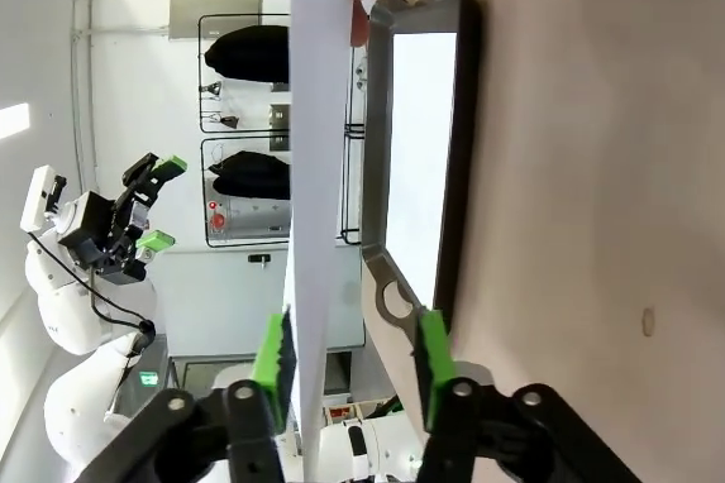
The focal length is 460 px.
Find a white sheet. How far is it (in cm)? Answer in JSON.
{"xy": [424, 58], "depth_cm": 48.7}
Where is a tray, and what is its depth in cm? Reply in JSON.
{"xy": [413, 225], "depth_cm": 55.2}
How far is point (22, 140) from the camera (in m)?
2.50
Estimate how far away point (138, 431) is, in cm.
8.4
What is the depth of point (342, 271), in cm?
456.2
